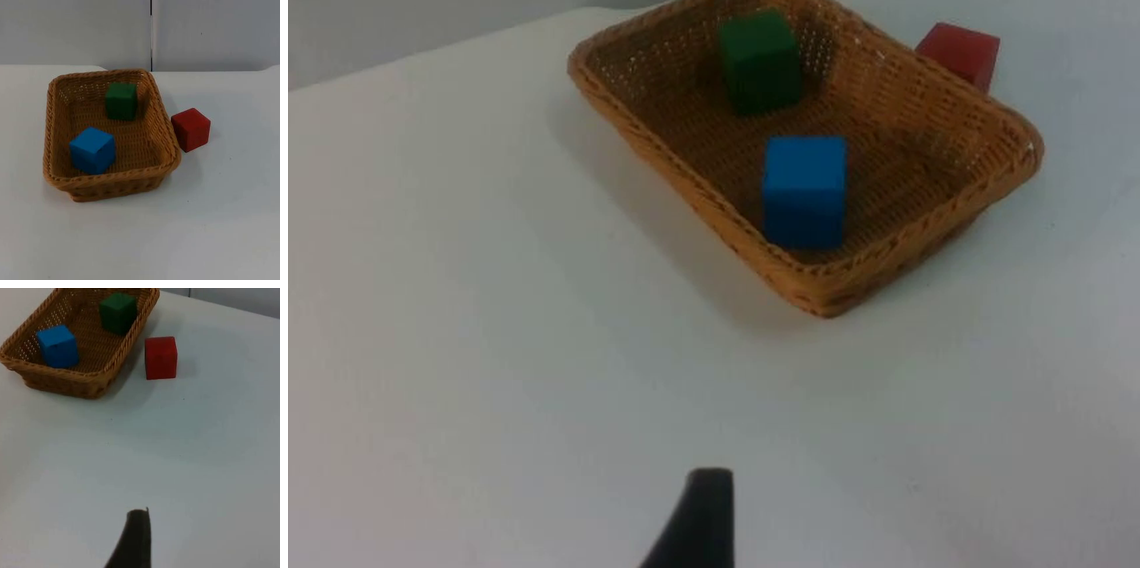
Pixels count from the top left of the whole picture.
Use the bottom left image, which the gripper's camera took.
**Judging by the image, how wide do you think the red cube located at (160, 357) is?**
0.050 meters.

